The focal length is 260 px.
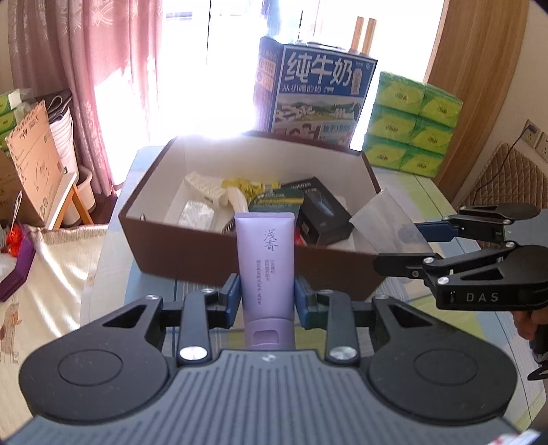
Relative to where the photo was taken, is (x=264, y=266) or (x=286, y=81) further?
(x=286, y=81)

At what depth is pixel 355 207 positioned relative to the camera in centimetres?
45.3

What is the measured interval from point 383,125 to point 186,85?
1235mm

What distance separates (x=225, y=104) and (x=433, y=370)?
5.620 ft

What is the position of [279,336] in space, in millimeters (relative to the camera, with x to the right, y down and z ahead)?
(6, 66, 132)

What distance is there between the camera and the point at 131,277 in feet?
1.083

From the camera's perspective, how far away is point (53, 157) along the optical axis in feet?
2.752

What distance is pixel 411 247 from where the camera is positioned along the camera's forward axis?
0.593 feet

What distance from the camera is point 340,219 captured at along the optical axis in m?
0.406

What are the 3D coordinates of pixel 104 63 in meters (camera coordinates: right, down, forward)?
(-0.859, -0.809, 0.944)

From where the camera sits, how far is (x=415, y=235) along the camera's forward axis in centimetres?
18.7

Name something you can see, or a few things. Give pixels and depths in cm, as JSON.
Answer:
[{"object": "cup", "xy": [387, 219], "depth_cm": 18.1}, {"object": "purple tube", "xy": [267, 259], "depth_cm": 15.1}, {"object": "tall blue milk carton box", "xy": [315, 92], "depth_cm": 42.4}]

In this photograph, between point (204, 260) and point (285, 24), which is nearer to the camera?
point (204, 260)

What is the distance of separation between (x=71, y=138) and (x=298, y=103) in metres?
1.262

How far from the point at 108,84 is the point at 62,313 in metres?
1.156

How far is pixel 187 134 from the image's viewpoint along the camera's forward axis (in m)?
0.436

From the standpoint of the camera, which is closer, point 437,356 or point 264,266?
point 437,356

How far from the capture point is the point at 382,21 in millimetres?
642
